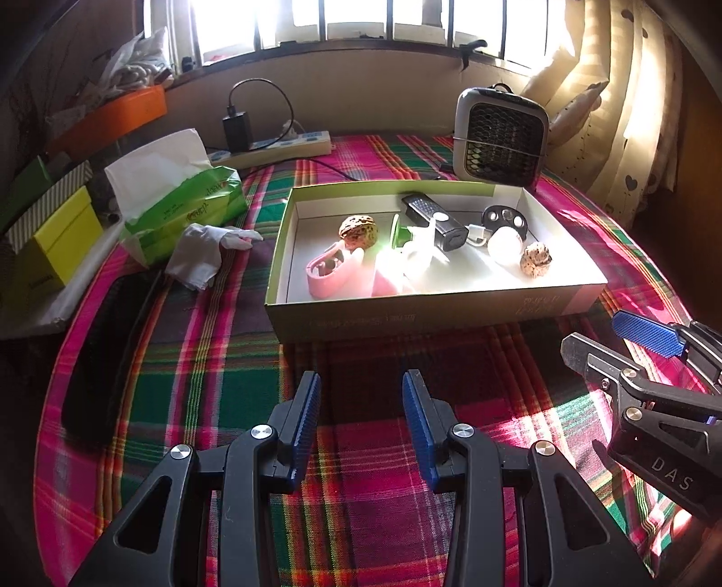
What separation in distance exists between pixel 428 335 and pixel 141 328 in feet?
0.72

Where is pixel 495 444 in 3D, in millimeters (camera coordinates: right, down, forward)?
(41, 42, 71)

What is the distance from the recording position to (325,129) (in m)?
0.51

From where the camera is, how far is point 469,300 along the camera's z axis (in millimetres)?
147

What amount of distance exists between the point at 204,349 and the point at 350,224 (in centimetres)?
14.0

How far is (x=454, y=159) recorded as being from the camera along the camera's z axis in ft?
0.98

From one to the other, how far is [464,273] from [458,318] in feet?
0.20

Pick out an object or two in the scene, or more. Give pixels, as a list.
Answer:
- dark comb (104, 343)

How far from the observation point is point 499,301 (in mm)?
150

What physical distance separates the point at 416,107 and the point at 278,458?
2.157 ft

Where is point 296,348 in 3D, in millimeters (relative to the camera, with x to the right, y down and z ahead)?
(-38, 25, 163)

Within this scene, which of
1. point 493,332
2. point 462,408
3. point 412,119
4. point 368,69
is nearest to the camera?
point 462,408

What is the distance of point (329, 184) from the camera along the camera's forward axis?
0.23 meters

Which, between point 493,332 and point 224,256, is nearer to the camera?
point 493,332

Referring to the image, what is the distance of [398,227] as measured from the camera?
19.7 cm

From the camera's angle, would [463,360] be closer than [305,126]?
Yes

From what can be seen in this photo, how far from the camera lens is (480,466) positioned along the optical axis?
0.200 ft

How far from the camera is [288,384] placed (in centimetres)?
15.0
